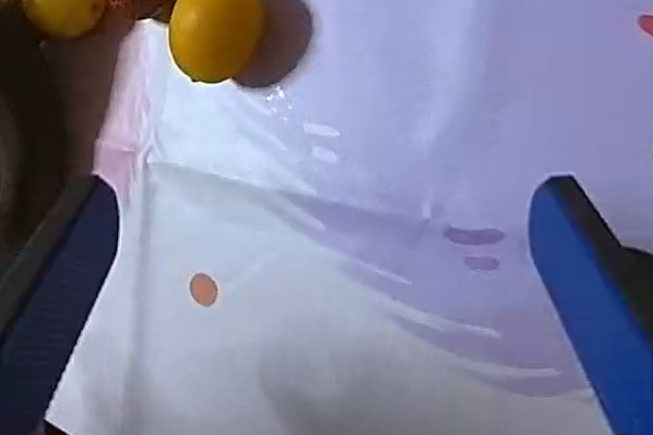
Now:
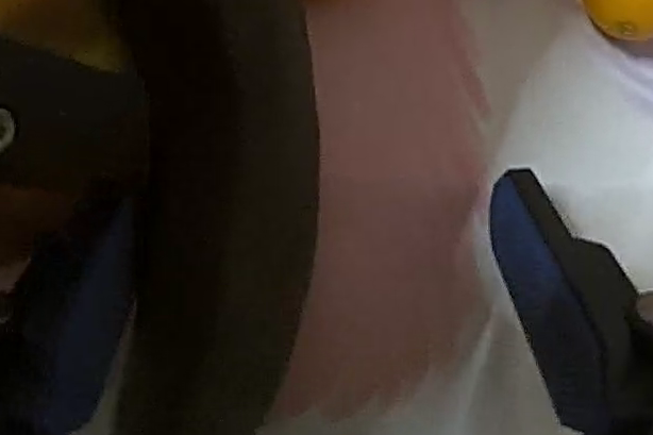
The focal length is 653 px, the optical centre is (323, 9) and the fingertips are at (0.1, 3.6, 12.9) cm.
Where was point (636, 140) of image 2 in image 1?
[221, 146]
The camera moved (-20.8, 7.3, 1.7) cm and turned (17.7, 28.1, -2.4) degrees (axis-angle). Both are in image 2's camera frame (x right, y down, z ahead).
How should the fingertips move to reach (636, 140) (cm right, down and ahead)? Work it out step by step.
In image 1: (221, 146)
Lens distortion: large, but it has little effect on this depth
With the camera's turn undone = (221, 146) rotated by (-17.7, -28.1, 2.4) degrees = (-235, 441)
Shift in x = -235 - 636 = -871 px
Pixels from centre = -235 - 323 = -558 px
Depth = (focal length * move right - pixels from centre * move ahead) / shift = (653 * (-20.8) - (-558) * 1.7) / (-871) = (-13582.4 - (-948.6)) / (-871) = -12633.8 / (-871) = 14.5 cm
Right of the camera: about 7.6 cm
Down from the camera: about 3.3 cm
From the fingertips = (right, down, depth) - fingertips = (7.6, 3.3, 14.5) - (0.1, 3.6, 12.9) = (7.5, -0.3, 1.6) cm
Is that point where the fingertips would close? no
